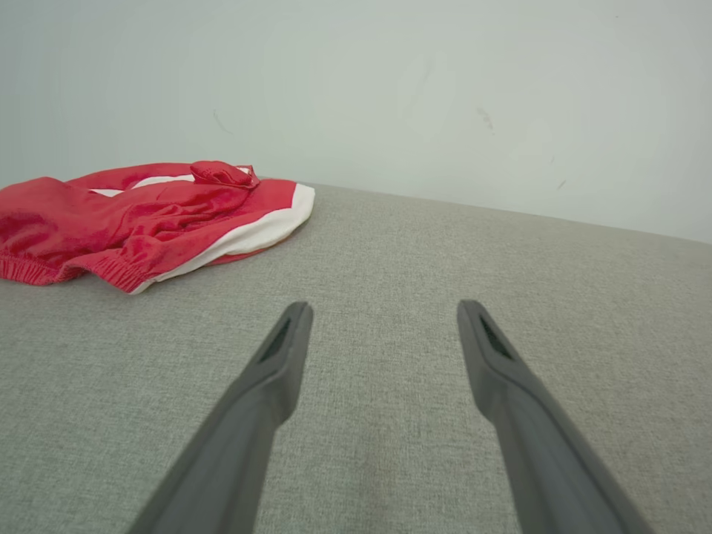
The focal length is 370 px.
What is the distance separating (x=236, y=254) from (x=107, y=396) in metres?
0.125

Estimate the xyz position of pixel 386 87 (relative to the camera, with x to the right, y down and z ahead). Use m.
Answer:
(0.046, -0.272, 0.542)

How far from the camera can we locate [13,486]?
0.510 ft

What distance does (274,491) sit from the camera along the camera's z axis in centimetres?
16.1

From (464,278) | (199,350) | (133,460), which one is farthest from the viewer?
(464,278)

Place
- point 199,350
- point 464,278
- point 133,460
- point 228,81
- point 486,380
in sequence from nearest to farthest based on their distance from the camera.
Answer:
point 486,380 → point 133,460 → point 199,350 → point 464,278 → point 228,81

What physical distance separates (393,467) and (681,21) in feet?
2.235

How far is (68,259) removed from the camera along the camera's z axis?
256 millimetres

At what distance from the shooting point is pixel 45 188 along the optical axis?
0.265m

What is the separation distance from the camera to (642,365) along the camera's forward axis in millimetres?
228

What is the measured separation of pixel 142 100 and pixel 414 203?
0.487m

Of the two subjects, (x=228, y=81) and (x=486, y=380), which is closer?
(x=486, y=380)

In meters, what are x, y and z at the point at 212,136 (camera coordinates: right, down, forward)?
(-0.239, -0.218, 0.611)

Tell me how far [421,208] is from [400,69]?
25.7cm

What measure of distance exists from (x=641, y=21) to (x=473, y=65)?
0.238 metres

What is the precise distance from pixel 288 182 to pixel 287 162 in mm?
254

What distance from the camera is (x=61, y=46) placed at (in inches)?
21.86

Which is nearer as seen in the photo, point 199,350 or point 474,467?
point 474,467

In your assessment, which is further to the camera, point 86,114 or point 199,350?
point 86,114

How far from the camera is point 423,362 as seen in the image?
0.217 metres

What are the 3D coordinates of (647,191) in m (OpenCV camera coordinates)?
(0.503, -0.130, 0.592)

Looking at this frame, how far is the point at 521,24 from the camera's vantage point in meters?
0.480

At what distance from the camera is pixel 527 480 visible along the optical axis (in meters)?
0.061
